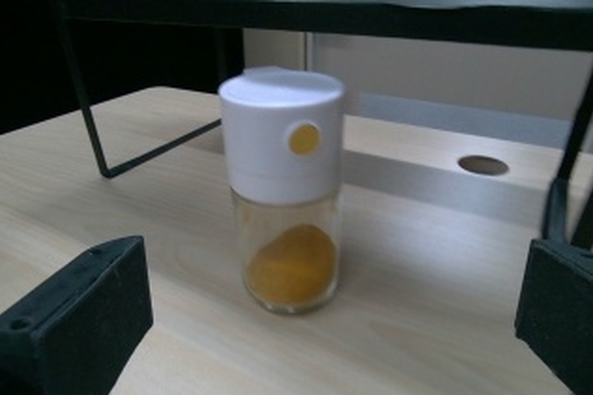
0.08 m wide hole, the little orange powder pass or not
(Y/N)
Y.
I'd like the distance from the camera to the little orange powder.
Around 0.234 m.
